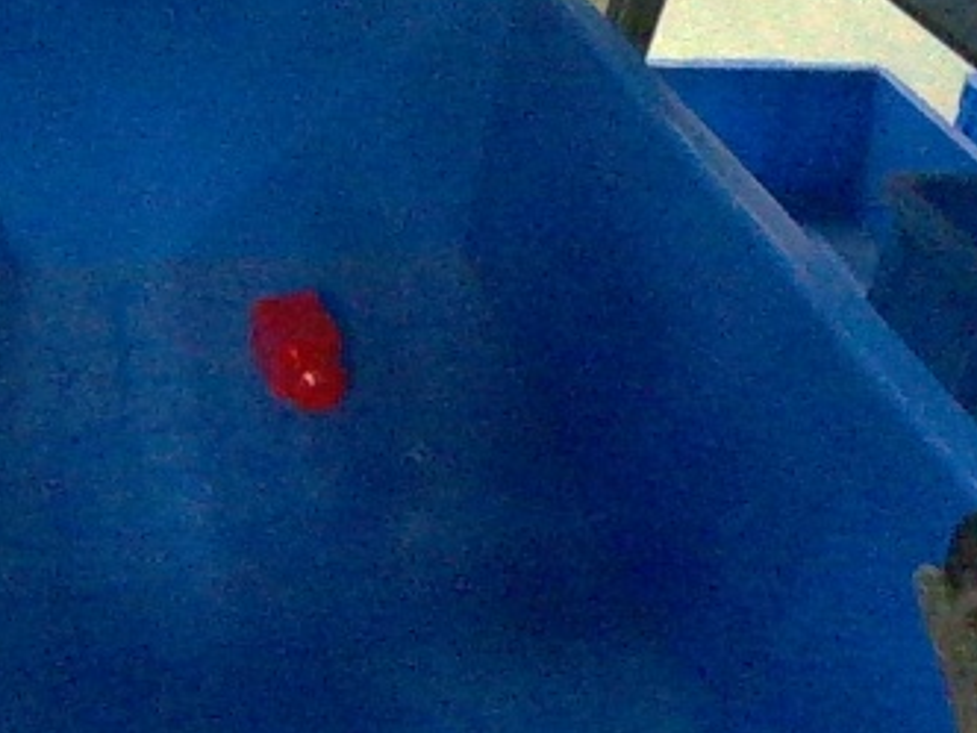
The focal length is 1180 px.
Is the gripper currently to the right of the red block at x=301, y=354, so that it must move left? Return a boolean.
True
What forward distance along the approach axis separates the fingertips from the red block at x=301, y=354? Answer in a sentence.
The fingertips would draw level with the red block at x=301, y=354 after a forward move of 0.370 metres.
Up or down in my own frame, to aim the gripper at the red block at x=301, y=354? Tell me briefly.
It's down in the gripper's frame.
